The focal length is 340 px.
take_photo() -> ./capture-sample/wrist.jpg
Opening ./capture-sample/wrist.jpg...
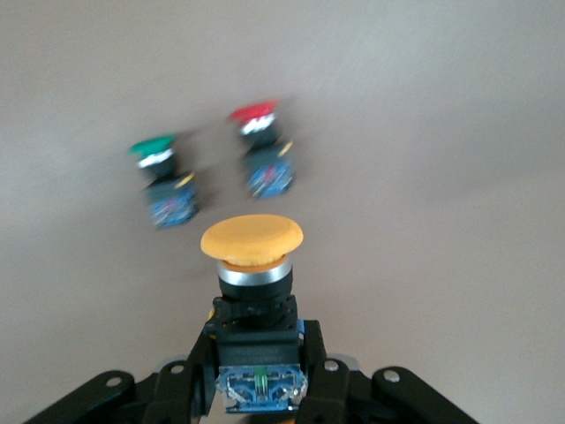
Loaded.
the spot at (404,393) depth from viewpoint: 99 mm
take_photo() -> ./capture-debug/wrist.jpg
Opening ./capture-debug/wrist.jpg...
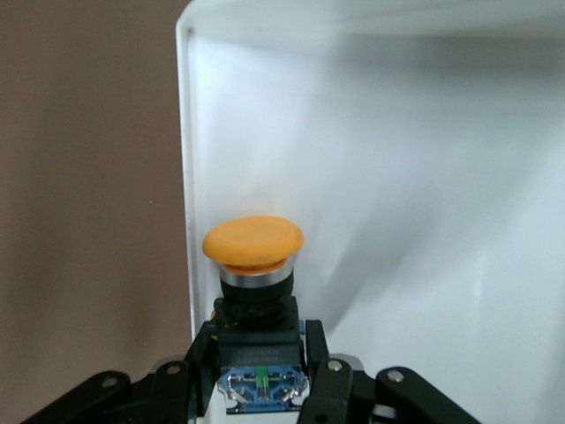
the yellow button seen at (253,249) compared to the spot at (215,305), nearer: the yellow button seen at (253,249)
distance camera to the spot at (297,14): 146 mm
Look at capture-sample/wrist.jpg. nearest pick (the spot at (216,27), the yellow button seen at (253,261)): the yellow button seen at (253,261)
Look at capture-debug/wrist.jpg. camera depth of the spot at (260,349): 129 mm
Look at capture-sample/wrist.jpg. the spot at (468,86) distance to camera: 299 mm
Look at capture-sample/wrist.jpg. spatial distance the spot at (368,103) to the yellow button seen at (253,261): 232 mm
